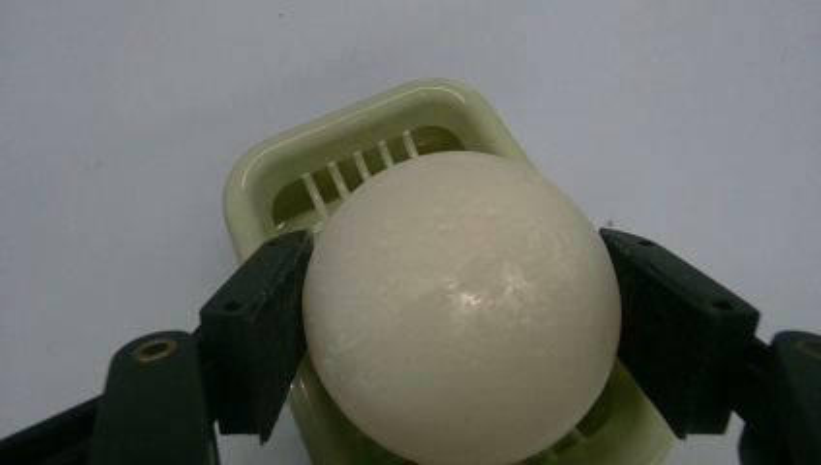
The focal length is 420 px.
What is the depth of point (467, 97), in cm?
12.9
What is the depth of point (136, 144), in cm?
16.1
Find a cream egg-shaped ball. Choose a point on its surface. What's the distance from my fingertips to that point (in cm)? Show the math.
Where the fingertips would meet: at (446, 260), depth: about 11.4 cm
Cream egg-shaped ball: at (459, 297), depth: about 7.2 cm
Ahead = object depth - fingertip depth = 7.2 - 11.4 = -4.2 cm
Right of the fingertips: about -0.1 cm
Down from the fingertips: about 0.4 cm
Distance = sqrt(ahead^2 + right^2 + down^2) = sqrt((-4.2)^2 + (-0.1)^2 + 0.4^2) = 4.2 cm
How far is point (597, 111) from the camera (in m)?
0.165
